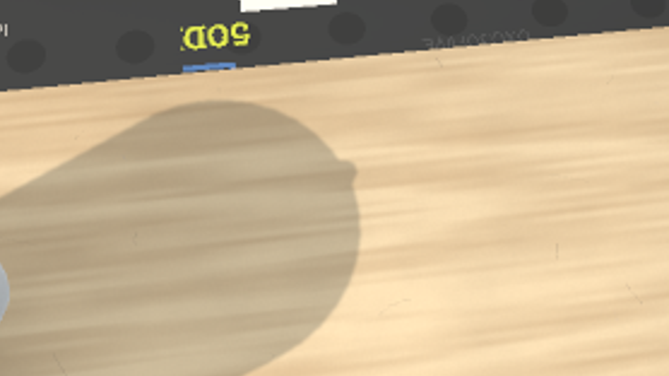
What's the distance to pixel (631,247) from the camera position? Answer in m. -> 0.264 meters
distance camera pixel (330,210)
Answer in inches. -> 10.8 inches
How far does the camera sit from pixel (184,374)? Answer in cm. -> 25.8 centimeters
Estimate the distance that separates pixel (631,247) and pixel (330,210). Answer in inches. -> 3.6 inches
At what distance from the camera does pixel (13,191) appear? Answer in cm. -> 28.3 centimeters
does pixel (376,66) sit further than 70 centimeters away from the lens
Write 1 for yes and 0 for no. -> 0
